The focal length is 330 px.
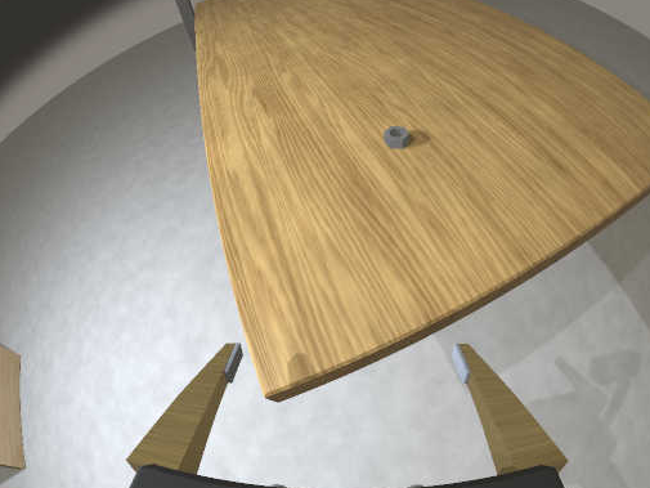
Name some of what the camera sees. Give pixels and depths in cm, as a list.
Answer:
- nut (397, 142): 25.9 cm

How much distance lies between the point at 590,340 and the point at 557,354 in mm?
121

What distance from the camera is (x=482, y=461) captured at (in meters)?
0.568

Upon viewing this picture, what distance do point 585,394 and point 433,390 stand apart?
0.424 m

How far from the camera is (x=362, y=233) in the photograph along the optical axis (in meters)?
0.223

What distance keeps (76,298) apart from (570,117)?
60.57 inches

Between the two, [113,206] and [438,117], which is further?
[113,206]

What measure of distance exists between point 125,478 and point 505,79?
48.79 inches

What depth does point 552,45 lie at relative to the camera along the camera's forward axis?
0.368 metres

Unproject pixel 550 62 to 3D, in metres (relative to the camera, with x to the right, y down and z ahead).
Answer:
(0.316, -0.264, 0.334)

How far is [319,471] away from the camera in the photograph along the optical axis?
0.628 meters

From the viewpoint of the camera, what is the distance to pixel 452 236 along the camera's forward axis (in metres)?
0.209

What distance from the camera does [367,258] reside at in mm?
211

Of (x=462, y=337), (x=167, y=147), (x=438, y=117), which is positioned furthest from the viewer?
(x=167, y=147)

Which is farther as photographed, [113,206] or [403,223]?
[113,206]

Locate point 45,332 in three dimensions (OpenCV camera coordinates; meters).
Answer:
(-1.184, 0.360, 0.979)

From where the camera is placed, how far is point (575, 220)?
0.196m

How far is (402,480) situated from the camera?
584 mm
